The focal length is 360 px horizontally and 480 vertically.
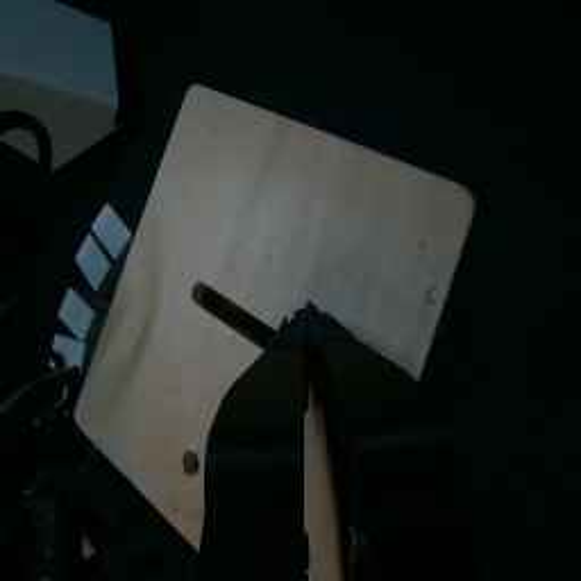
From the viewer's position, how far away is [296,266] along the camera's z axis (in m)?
0.14

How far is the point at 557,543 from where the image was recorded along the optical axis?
173mm

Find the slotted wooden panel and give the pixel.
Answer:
[271, 250]

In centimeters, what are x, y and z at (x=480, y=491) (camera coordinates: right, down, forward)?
(9.9, 8.0, 18.6)

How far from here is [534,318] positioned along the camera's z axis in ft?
0.65

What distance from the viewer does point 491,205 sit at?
21.7 cm

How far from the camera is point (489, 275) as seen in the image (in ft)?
0.68

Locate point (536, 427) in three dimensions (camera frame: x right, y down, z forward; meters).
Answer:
(0.128, 0.055, 0.184)

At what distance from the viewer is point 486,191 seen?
8.62 inches

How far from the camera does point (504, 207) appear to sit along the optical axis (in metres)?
0.22

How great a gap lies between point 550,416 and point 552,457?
1.5cm

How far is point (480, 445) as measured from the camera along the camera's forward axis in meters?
0.19
